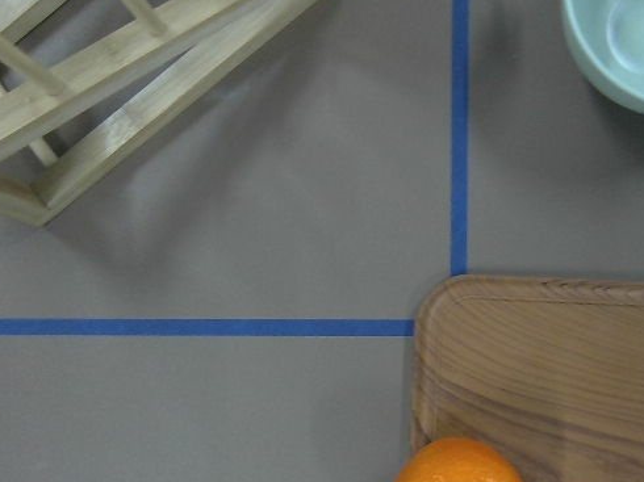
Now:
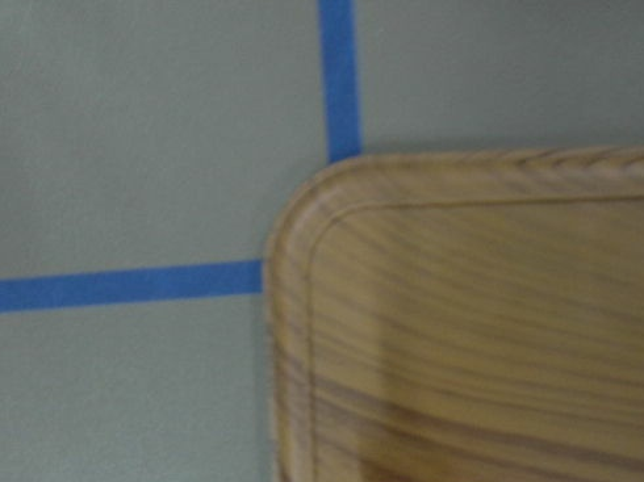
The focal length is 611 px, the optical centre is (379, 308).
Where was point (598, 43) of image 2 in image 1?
[583, 231]
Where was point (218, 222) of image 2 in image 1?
[394, 299]
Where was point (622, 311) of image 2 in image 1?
[592, 356]
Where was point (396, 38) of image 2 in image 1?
[488, 221]
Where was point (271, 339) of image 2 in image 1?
[418, 359]
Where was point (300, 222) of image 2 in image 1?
[438, 302]
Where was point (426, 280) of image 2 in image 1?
[498, 334]
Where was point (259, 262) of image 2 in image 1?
[413, 320]
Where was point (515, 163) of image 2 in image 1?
[543, 283]
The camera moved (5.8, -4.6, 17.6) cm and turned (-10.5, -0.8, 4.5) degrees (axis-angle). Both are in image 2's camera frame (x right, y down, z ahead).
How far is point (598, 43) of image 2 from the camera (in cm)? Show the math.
In image 1: (583, 231)
Lens distortion: small
With the camera's turn undone = (583, 231) rotated by (10.5, 0.8, -4.5) degrees = (590, 95)
Disparity in y = 95 - 43 = 52 px
Pixels from centre = 95 - 308 = -213 px
Depth = (focal length * move down - pixels from centre * move ahead) / disparity = (611 * (-4.6) - (-213) * 17.6) / 52 = (-2810.6 - (-3748.8)) / 52 = 938.2 / 52 = 18.0 cm
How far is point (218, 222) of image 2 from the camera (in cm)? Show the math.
In image 1: (394, 299)
Lens distortion: small
With the camera's turn undone = (394, 299) rotated by (10.5, 0.8, -4.5) degrees = (398, 184)
Disparity in x = 398 - 218 = 180 px
Pixels from centre = 398 - 379 = 19 px
Depth = (focal length * move right - pixels from centre * move ahead) / disparity = (611 * 5.8 - 19 * 17.6) / 180 = (3543.8 - 334.4) / 180 = 3209.4 / 180 = 17.8 cm
